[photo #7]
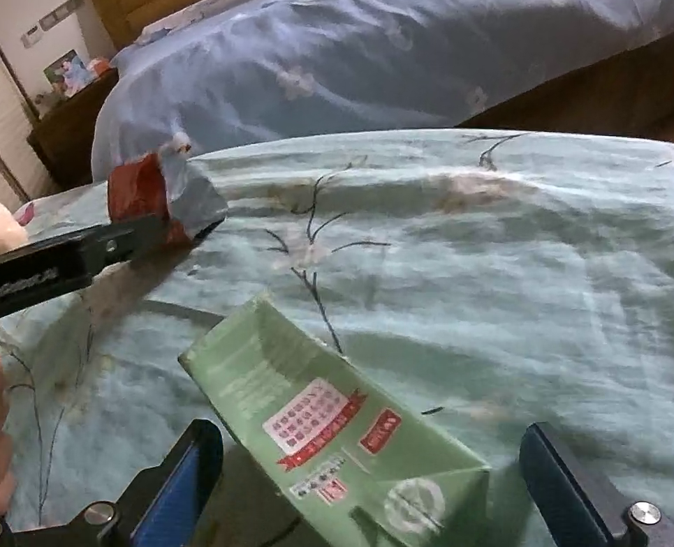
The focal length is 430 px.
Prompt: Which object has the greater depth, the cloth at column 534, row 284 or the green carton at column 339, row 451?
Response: the cloth

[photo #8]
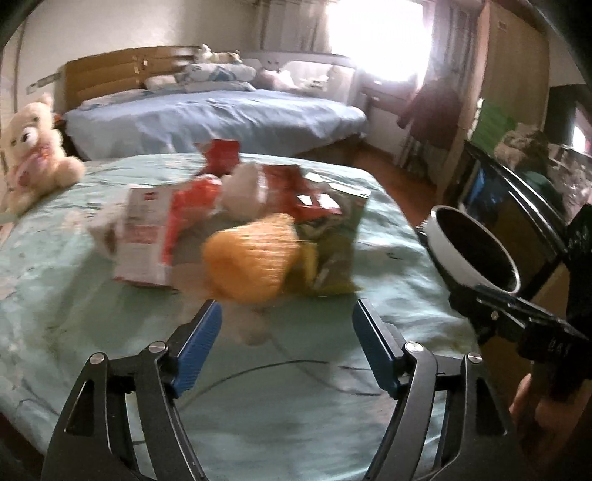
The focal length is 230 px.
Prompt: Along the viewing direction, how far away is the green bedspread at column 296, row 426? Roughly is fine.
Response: approx. 117 millimetres

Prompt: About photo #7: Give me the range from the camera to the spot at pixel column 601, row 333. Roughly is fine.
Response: approx. 117 millimetres

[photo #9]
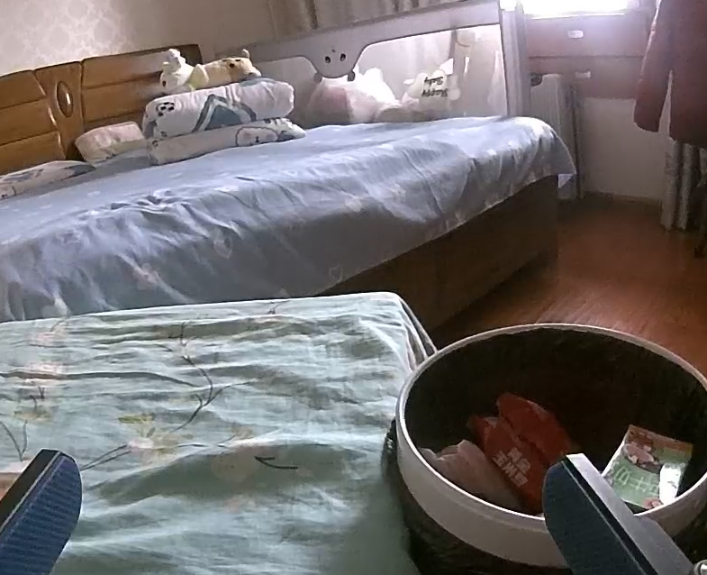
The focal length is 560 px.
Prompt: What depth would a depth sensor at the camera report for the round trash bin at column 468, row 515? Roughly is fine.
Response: approx. 233 millimetres

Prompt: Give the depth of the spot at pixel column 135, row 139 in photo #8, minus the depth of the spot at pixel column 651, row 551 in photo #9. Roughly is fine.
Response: 352 millimetres

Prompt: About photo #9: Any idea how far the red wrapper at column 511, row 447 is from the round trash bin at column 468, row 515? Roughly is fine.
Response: approx. 95 millimetres

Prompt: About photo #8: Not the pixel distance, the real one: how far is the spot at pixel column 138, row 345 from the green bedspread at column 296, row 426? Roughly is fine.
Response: approx. 131 millimetres

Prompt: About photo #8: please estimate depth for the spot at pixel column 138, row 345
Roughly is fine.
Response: approx. 138 millimetres

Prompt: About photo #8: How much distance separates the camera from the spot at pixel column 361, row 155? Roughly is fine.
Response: approx. 2269 millimetres

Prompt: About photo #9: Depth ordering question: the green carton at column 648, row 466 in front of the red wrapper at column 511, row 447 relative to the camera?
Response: yes

